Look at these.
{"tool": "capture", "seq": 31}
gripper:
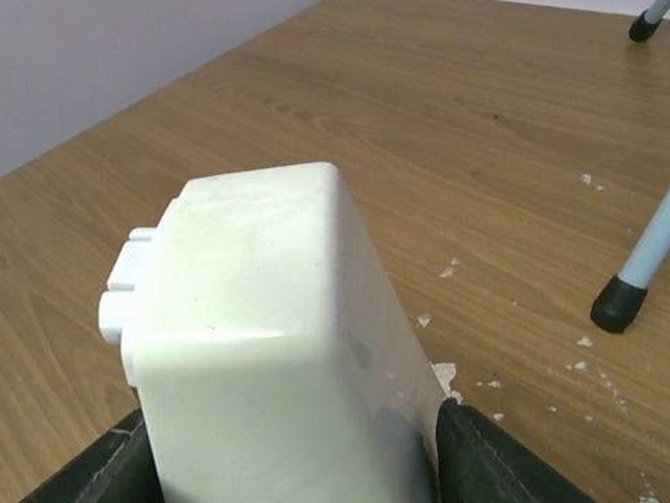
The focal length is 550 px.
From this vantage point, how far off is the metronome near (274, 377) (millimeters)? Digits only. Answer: 67
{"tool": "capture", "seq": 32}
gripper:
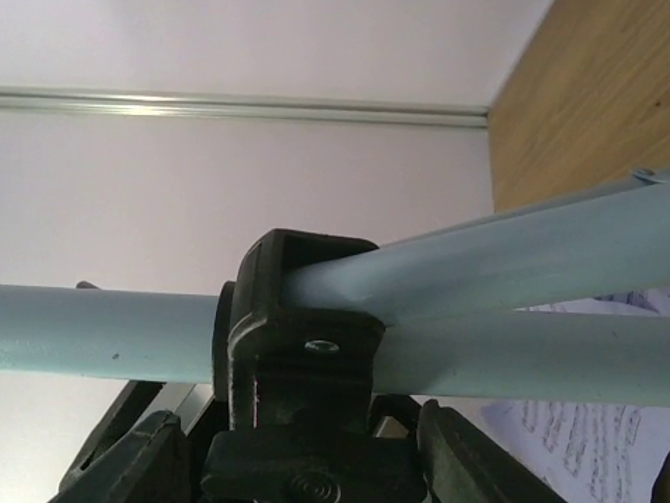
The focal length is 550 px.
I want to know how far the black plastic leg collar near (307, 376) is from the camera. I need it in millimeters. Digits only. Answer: 96
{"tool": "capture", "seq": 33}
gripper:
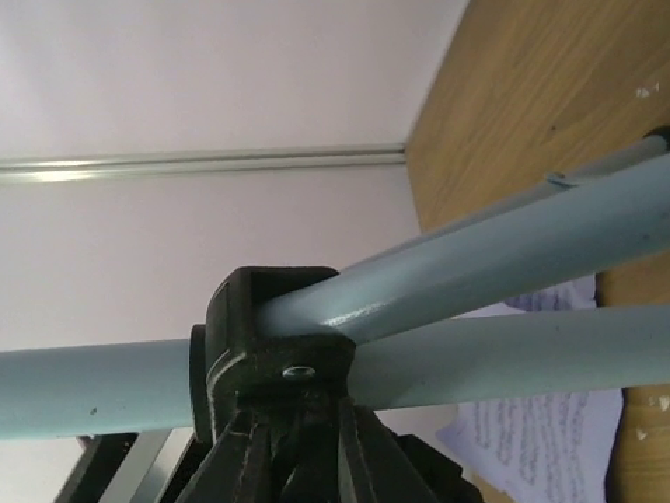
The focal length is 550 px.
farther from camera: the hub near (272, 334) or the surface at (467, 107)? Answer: surface at (467, 107)
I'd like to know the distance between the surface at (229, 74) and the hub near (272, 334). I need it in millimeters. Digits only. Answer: 660
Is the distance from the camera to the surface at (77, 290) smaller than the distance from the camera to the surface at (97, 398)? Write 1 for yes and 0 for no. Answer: 0
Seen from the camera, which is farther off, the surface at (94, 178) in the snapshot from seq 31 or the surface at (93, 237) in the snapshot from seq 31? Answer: surface at (94, 178) in the snapshot from seq 31
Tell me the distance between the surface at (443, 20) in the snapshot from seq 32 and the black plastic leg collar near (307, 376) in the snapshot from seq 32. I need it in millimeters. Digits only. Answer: 668
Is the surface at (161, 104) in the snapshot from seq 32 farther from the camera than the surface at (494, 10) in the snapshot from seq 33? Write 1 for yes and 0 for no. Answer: 1
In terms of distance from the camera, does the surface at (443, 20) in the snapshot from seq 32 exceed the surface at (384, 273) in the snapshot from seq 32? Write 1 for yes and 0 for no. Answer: 1
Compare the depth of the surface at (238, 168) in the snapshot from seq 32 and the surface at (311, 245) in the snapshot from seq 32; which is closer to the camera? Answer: surface at (311, 245) in the snapshot from seq 32
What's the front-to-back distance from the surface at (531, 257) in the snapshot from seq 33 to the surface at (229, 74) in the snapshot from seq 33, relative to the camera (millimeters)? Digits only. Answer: 612
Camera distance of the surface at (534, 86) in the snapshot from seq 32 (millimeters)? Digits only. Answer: 663
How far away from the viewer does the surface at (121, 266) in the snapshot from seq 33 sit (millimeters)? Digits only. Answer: 788
